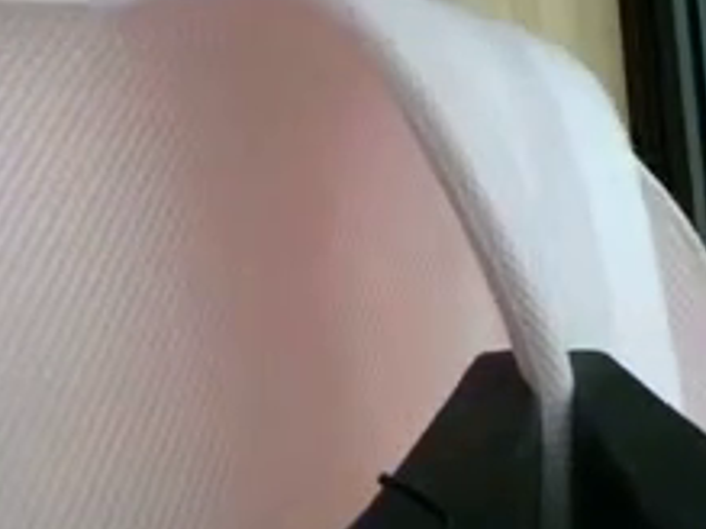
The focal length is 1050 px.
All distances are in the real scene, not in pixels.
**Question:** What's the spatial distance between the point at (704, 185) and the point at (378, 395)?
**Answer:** 20.5 centimetres or so.

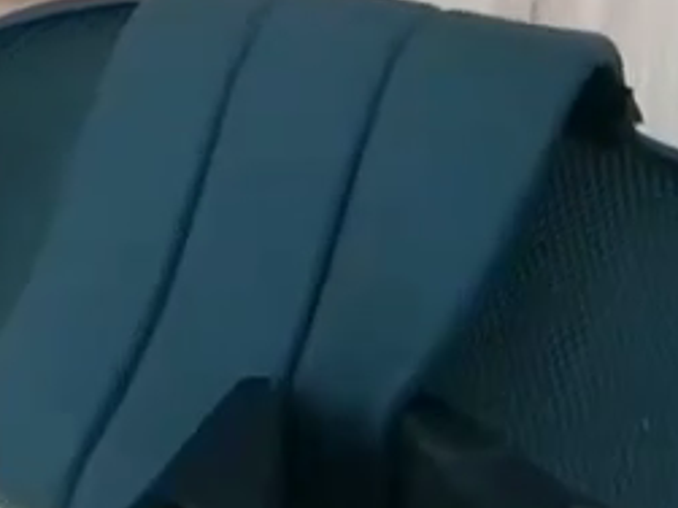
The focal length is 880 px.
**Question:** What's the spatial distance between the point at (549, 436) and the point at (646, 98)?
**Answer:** 7.5 centimetres or so.

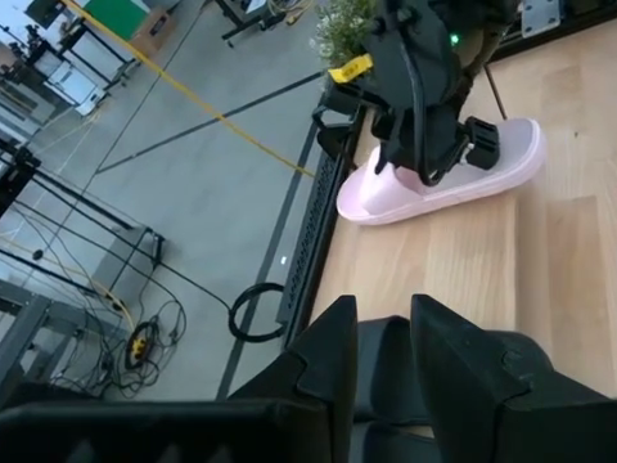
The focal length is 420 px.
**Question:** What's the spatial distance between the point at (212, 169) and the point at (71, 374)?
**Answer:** 156.0 centimetres or so.

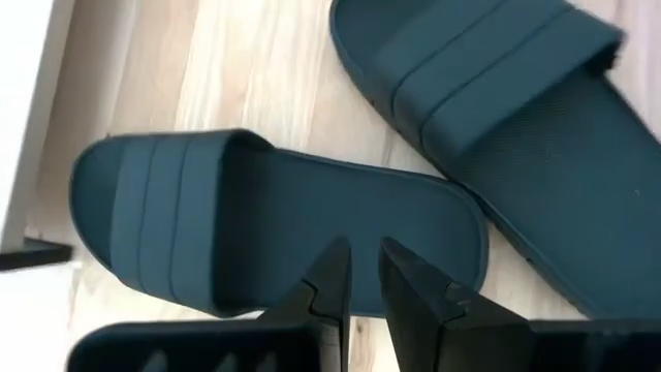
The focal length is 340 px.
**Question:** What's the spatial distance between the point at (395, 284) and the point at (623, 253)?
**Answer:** 16.1 centimetres or so.

